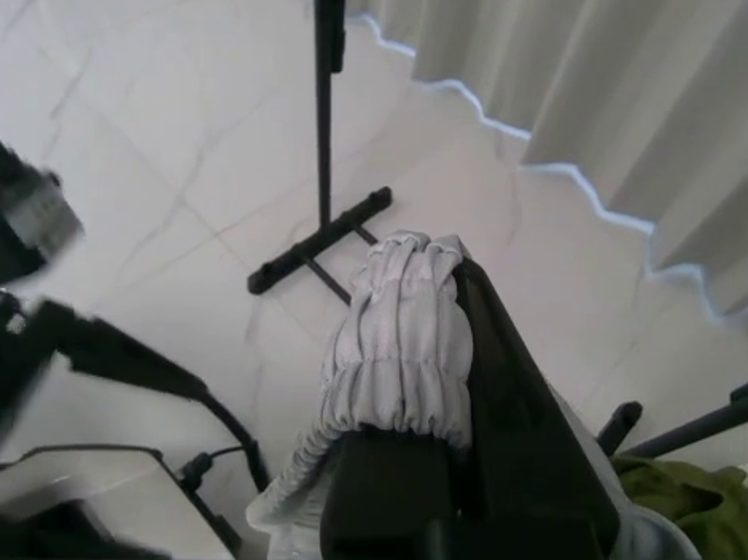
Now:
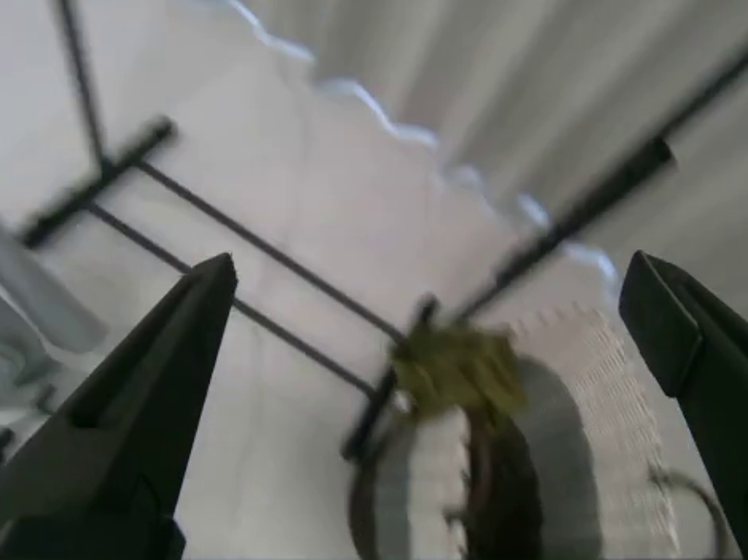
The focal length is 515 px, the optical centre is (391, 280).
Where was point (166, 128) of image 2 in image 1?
[385, 196]
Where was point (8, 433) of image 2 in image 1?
[208, 455]
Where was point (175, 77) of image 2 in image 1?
[399, 153]
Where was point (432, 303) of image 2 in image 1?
[635, 411]
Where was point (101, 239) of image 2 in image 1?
[312, 291]
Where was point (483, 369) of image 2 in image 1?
[720, 520]
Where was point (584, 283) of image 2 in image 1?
out of view
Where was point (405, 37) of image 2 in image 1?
[634, 121]
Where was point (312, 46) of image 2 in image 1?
[531, 129]
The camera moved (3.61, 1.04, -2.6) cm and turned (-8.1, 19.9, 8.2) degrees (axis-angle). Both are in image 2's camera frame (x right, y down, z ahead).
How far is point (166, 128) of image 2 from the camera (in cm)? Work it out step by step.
Match in image 1: (385, 196)
Lens distortion: small
Without the rotation = (385, 196) rotated by (8.1, -19.9, -8.2) degrees = (175, 125)
Parallax in x = 175 - 166 = 9 px, too small to triangulate
Depth by eye ≈ 111.9 cm
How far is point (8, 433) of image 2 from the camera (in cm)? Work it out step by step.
Match in image 1: (208, 455)
Lens distortion: too large to triangulate
Depth by eye ≈ 81.9 cm
